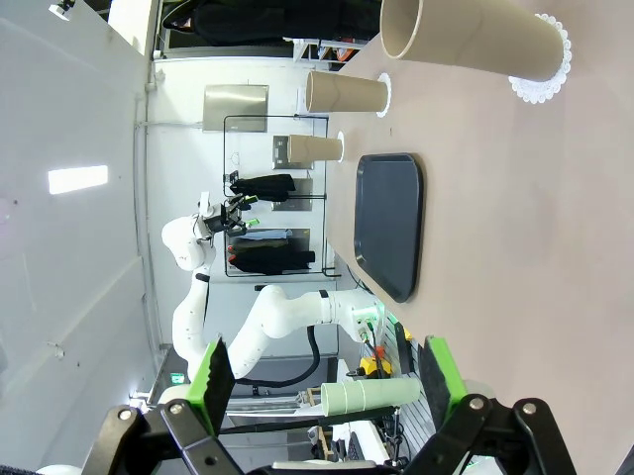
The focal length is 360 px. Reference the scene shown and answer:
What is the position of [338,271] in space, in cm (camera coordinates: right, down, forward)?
(24.5, 29.2, 441.0)

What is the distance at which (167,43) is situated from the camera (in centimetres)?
365.3

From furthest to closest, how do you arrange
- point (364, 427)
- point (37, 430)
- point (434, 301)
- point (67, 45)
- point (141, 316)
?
point (141, 316) > point (67, 45) > point (37, 430) > point (364, 427) > point (434, 301)

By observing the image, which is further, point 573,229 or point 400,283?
point 400,283

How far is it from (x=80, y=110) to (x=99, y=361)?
2131 mm

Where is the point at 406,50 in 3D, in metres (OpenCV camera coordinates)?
(0.066, -0.148, 0.235)

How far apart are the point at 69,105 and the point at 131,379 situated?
285.9 cm

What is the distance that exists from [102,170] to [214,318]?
7.985 feet

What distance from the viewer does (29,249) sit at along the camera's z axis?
168.7cm

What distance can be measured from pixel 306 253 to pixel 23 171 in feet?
10.681

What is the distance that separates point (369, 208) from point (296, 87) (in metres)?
3.868

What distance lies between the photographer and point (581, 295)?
0.250m

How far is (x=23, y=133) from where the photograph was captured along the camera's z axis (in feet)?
4.959

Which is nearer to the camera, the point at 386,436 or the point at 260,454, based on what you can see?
the point at 386,436

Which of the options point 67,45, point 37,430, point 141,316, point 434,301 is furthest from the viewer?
point 141,316

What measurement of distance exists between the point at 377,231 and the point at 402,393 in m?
0.429

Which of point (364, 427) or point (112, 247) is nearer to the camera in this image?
point (364, 427)

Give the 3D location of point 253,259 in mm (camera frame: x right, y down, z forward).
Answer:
(-776, 139, 4190)

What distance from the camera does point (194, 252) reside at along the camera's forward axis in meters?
1.101

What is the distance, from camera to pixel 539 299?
0.305 meters

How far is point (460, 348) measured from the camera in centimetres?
44.8

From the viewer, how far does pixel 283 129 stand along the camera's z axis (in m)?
4.222

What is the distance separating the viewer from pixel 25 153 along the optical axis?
1.567 m
